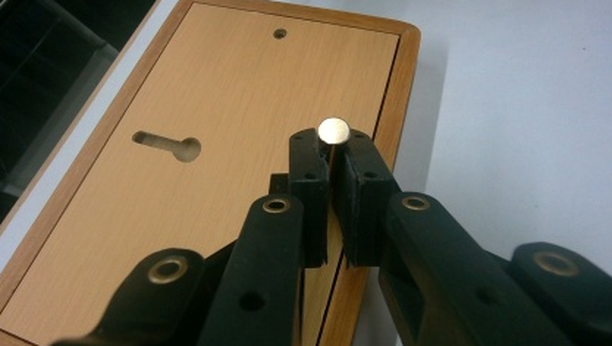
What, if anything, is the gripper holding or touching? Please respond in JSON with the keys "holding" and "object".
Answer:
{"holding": true, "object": "small metallic peg with a round, shiny end"}
Find the real distance, not the image one, between the small brass pin @ (333, 131) and the surface at (195, 156). A rough figure will do.
Answer:
6 centimetres
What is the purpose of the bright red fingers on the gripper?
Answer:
The gripper's fingers are black, not red.
What depth does the camera see the surface at (529, 302) at? A rough figure will do.
Answer:
5 centimetres
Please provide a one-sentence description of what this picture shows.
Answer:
A black two-fingered gripper is positioned over a light wooden panel with a darker wooden border, which rests on a white surface.
